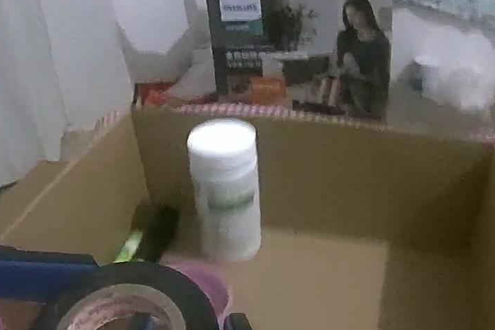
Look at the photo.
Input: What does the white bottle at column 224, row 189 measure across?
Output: Just about 5.0 centimeters.
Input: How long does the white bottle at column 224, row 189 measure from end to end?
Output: I'd say 11.5 centimeters.
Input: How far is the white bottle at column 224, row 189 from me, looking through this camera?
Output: Looks like 37.6 centimeters.
